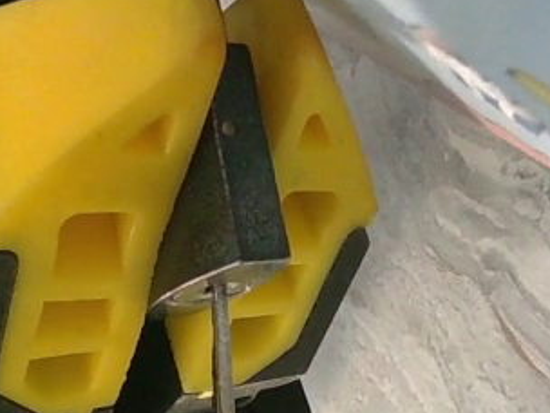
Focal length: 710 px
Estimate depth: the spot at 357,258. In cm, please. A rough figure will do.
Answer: 11 centimetres
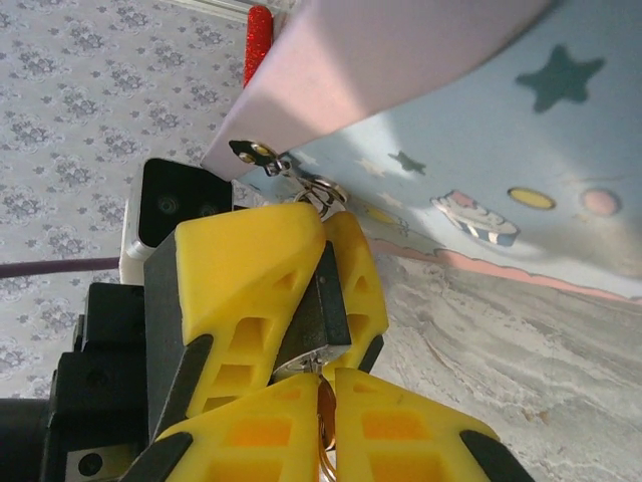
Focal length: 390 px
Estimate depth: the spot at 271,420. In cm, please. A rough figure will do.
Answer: 7 centimetres
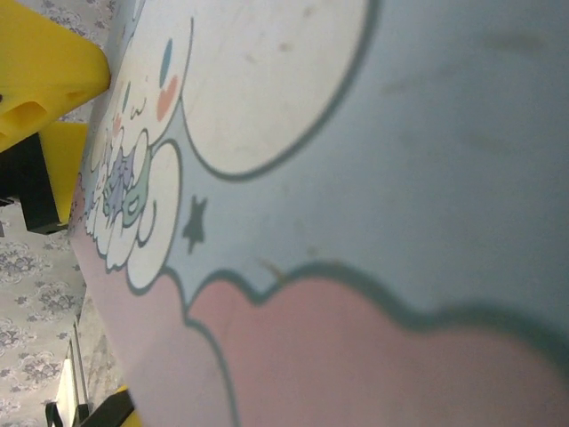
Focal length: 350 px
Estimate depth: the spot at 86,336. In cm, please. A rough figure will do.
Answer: 46 centimetres
